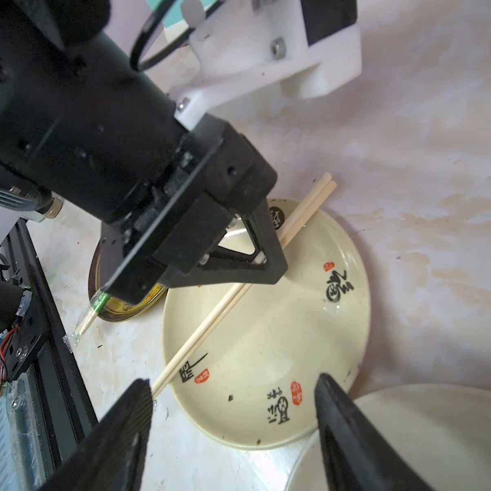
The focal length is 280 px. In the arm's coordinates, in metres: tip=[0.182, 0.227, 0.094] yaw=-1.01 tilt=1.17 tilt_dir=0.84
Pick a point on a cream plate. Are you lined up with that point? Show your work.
Cream plate: pixel (294, 331)
Where the gripper would land, going straight down: (304, 411)
Gap right in the picture ≈ -0.004 m
Gap up in the picture ≈ 0.041 m
Picture right, in the arm's axes = (cos(yaw), sin(yaw)) = (cos(-1.01), sin(-1.01)) = (0.532, -0.847)
Picture up, in the arm's axes = (-sin(yaw), cos(yaw)) = (0.847, 0.532)
Move = gap right * picture right + gap up * picture up = -0.004 * (0.532, -0.847) + 0.041 * (0.847, 0.532) = (0.033, 0.025) m
Target = tip + move = (0.182, 0.227) + (0.033, 0.025) = (0.215, 0.252) m
Distance to move = sqrt(0.033^2 + 0.025^2) = 0.041 m
Lined up (within 0.02 m)? 0.041 >= 0.02, so no
